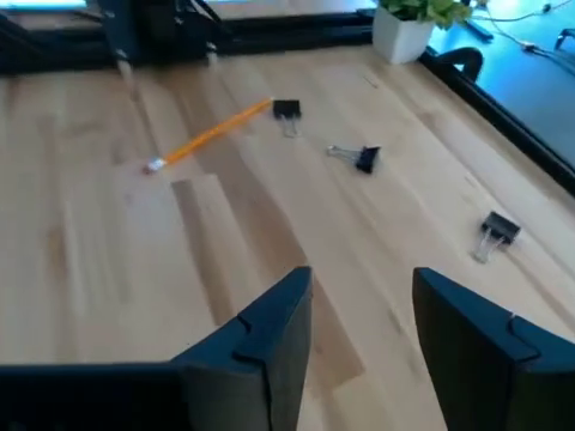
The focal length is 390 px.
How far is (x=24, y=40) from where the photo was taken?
18.33 inches

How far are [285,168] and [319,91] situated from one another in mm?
161

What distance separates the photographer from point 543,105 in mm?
2300

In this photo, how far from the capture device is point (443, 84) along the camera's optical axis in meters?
0.56

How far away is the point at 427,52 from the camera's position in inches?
22.82

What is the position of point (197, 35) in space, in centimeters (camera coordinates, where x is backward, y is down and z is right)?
(-51.7, -23.3, -11.5)

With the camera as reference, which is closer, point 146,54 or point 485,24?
point 146,54

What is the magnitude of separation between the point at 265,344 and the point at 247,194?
0.32 meters

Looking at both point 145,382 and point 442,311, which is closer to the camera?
point 145,382

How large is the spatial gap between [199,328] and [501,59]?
10.363 ft

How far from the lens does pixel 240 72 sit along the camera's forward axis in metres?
0.53

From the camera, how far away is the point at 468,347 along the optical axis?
0.07 metres

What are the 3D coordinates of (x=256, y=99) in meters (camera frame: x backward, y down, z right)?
(-0.488, -0.143, -0.036)

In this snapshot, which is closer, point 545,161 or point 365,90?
point 545,161

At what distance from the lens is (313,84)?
0.52m

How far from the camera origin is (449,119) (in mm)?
496

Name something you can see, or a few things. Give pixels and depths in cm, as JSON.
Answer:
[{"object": "orange pencil", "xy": [206, 134], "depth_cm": 43.1}]

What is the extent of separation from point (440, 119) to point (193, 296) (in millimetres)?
381
